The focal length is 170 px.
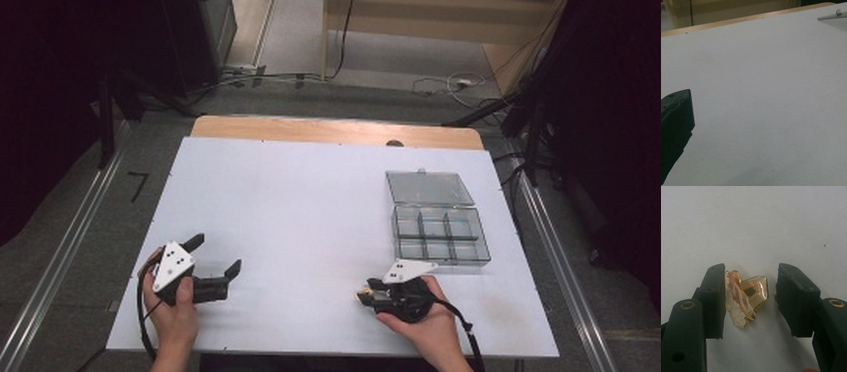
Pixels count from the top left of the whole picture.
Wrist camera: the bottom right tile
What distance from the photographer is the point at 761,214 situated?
139 millimetres

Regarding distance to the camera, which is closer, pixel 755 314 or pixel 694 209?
pixel 755 314

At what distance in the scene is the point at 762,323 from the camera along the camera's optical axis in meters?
0.103

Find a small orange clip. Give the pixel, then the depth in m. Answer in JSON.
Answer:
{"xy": [746, 297], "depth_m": 0.102}

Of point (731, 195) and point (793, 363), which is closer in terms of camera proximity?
point (793, 363)

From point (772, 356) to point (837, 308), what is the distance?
0.154 ft

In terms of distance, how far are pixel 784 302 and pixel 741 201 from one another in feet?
0.339

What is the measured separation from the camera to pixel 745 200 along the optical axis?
0.481ft

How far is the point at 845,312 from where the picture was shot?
0.068 m

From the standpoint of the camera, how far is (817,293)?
72 mm

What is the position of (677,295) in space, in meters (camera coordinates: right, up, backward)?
(-0.053, -0.012, -0.112)

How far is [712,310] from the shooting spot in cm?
7.2

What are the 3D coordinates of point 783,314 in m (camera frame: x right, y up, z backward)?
(0.017, -0.020, -0.098)

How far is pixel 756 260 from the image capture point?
121 millimetres

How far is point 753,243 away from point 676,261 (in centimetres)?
6.0

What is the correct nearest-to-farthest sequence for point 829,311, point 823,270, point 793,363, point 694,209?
point 829,311
point 793,363
point 823,270
point 694,209

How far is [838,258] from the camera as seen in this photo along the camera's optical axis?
0.396 ft
